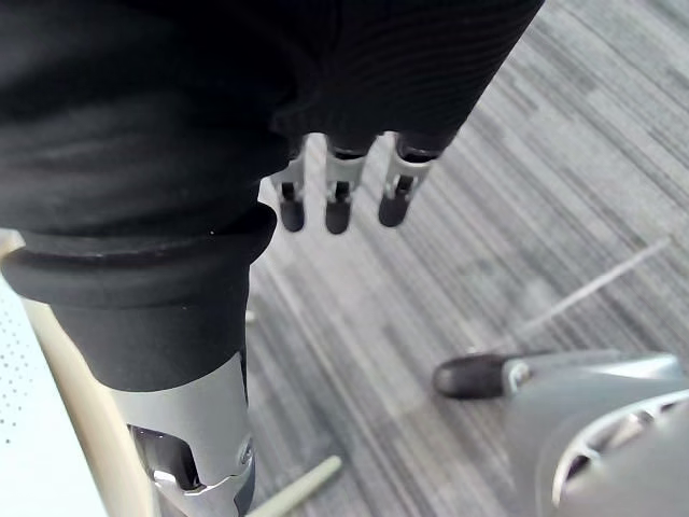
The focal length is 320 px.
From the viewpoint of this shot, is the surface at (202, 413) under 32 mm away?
no
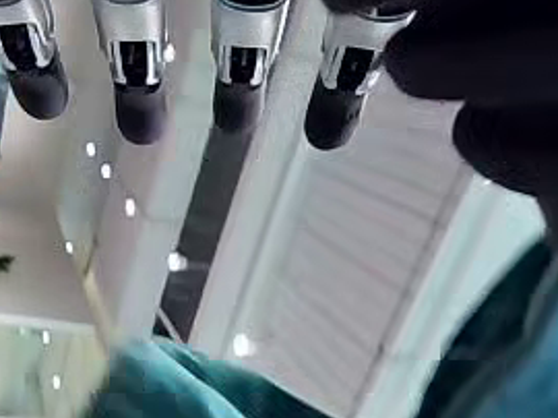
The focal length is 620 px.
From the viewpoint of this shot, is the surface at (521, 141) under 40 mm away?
no
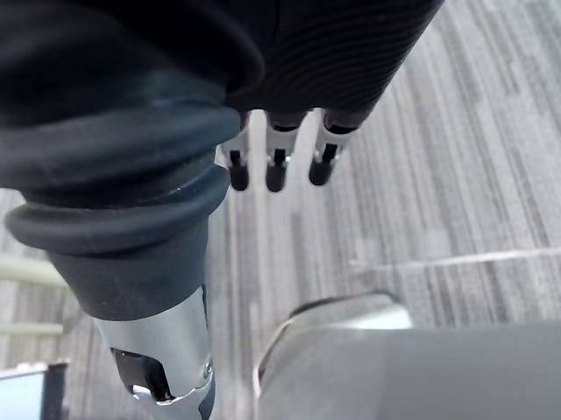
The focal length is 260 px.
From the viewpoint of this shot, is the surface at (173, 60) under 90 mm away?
yes
